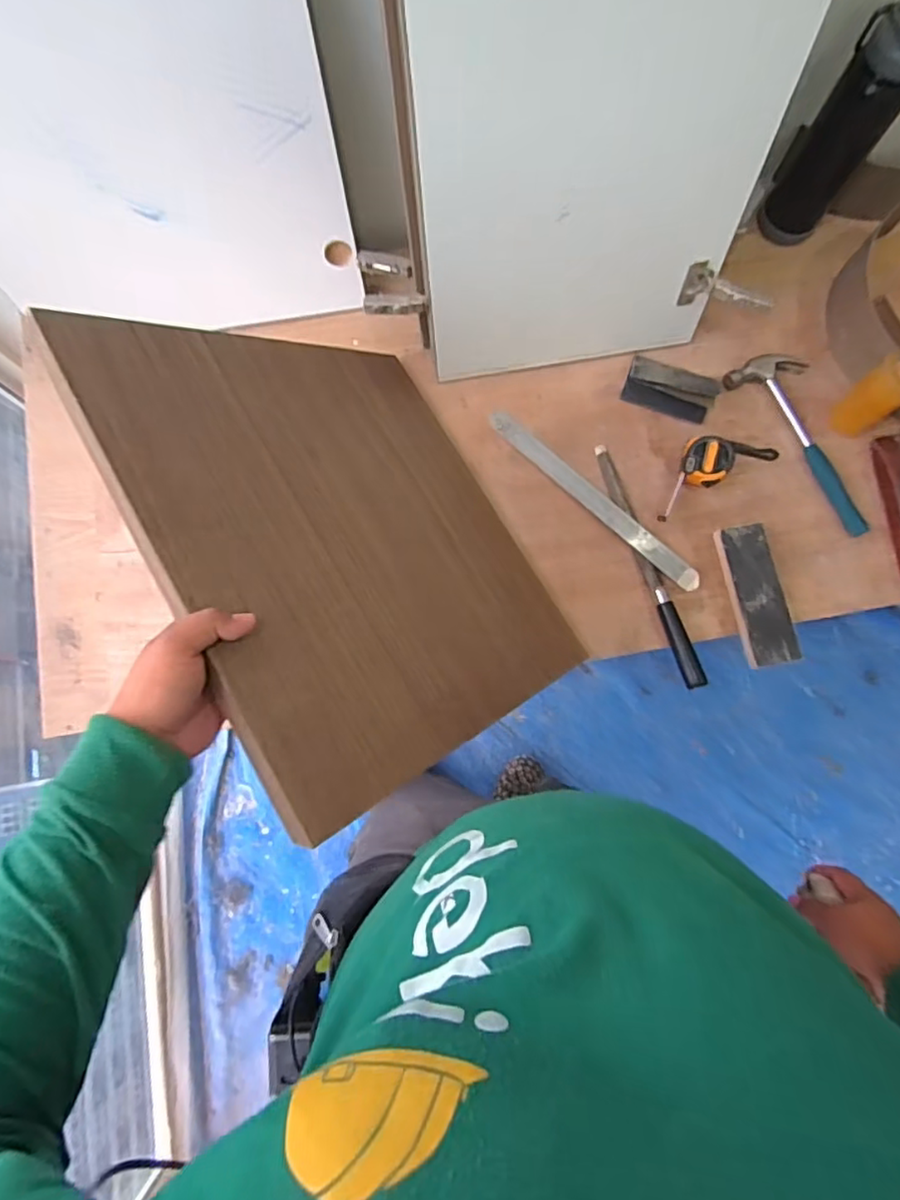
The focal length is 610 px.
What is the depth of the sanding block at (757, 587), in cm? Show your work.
Endpoints: (737, 526), (776, 666)
Real size: about 17.9 cm
Size in the image = sqrt((776 - 737)^2 + (666 - 526)^2) = 145 px
Distance = focal length * real size / size in the image = 610 * 17.9 / 145 = 75.3 cm
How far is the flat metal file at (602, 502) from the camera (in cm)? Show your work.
Endpoints: (493, 416), (698, 588)
Real size: about 34.4 cm
Size in the image = sqrt((698 - 493)^2 + (588 - 416)^2) = 268 px
Distance = focal length * real size / size in the image = 610 * 34.4 / 268 = 78.3 cm
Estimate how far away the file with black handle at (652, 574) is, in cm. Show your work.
Endpoints: (599, 445), (698, 688)
Real size: about 32.9 cm
Size in the image = sqrt((698 - 599)^2 + (688 - 445)^2) = 262 px
Distance = focal length * real size / size in the image = 610 * 32.9 / 262 = 76.6 cm
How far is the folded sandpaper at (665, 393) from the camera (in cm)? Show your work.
Endpoints: (626, 376), (713, 404)
Real size: about 11.9 cm
Size in the image = sqrt((713 - 626)^2 + (404 - 376)^2) = 91 px
Distance = focal length * real size / size in the image = 610 * 11.9 / 91 = 79.8 cm
